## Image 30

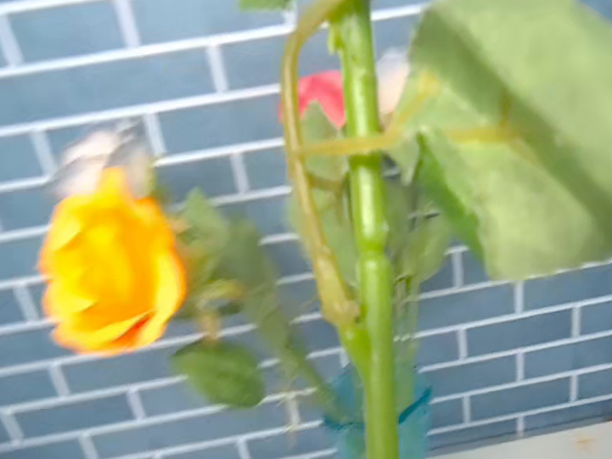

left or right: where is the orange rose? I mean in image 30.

Left.

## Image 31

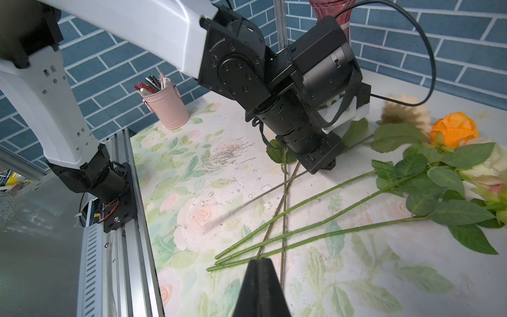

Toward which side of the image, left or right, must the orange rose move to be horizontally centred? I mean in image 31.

Left.

